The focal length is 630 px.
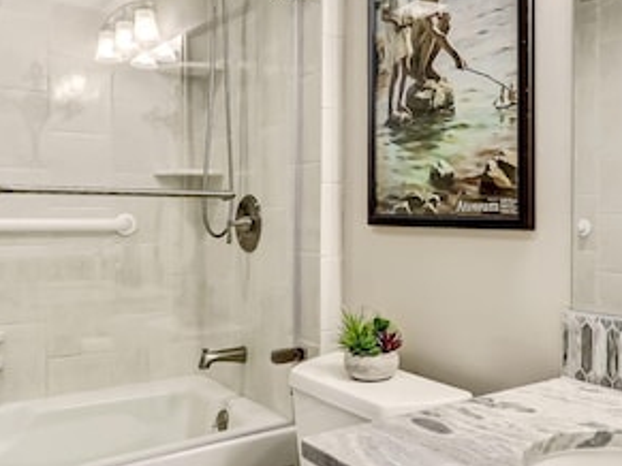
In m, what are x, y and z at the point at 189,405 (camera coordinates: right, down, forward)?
(-0.34, 0.49, 1.86)

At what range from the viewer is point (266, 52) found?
1.95 m

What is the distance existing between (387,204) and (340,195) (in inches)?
10.7

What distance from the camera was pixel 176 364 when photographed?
6.21 ft

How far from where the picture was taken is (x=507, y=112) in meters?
1.32

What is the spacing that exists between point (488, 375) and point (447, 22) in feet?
2.74

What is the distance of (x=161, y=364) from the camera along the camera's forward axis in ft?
6.15

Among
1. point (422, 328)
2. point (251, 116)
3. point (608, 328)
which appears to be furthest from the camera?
point (251, 116)

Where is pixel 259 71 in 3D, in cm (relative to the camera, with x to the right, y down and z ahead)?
(-15, -49, 195)

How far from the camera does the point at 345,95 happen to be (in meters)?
1.91

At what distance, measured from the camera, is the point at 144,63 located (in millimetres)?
1788

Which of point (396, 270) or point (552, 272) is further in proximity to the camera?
point (396, 270)

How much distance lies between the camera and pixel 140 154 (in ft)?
5.89

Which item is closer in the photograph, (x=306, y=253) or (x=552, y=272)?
(x=552, y=272)

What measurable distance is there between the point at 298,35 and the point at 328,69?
0.17 m

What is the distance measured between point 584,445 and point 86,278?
134 centimetres

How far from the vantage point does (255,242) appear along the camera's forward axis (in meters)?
1.97

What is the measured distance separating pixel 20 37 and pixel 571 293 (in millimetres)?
1502

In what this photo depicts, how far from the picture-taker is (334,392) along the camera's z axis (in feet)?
4.71

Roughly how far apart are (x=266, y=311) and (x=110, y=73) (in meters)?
0.81

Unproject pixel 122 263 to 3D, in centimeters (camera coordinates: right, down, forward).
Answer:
(-50, 8, 181)

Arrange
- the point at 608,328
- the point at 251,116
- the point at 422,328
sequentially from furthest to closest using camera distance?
the point at 251,116 > the point at 422,328 > the point at 608,328

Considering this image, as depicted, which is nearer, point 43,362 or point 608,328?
point 608,328
